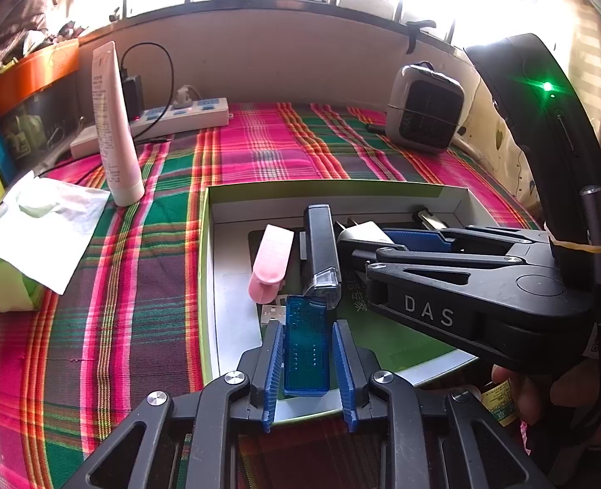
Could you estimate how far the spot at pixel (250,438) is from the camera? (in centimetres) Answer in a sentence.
In this image, the depth of the spot at pixel (250,438) is roughly 10 centimetres.

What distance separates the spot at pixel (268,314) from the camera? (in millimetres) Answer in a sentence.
From where the picture was taken, the spot at pixel (268,314) is about 143 millimetres away.

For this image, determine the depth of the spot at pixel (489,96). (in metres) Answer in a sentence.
From the viewpoint of this photo, the spot at pixel (489,96) is 0.42 metres away.

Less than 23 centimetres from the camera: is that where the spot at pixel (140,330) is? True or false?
True.

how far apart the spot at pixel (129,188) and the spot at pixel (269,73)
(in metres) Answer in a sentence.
In the real scene, the spot at pixel (129,188) and the spot at pixel (269,73) are separated by 0.38 metres, point to point.

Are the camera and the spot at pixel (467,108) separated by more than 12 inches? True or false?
True.

